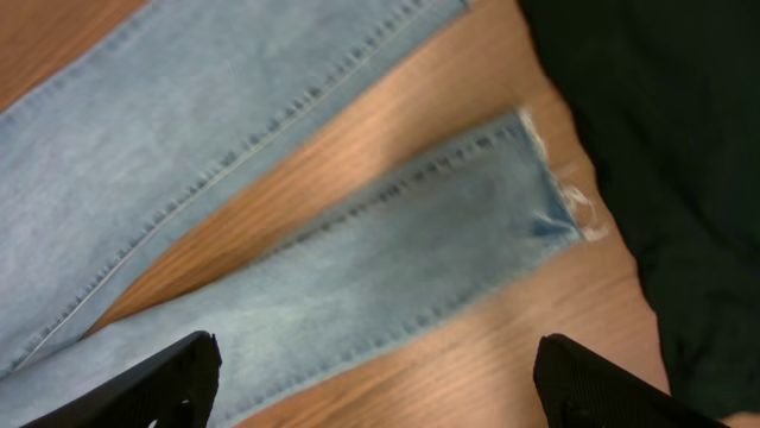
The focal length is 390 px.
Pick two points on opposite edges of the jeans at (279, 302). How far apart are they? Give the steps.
Real size ≈ 13.7 cm
Endpoints: (257, 260), (321, 380)
Size in pixels = √((321 − 257)² + (380 − 260)²) = 136 px
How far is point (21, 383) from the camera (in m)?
0.420
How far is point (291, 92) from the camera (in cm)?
32.0
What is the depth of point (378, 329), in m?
0.365
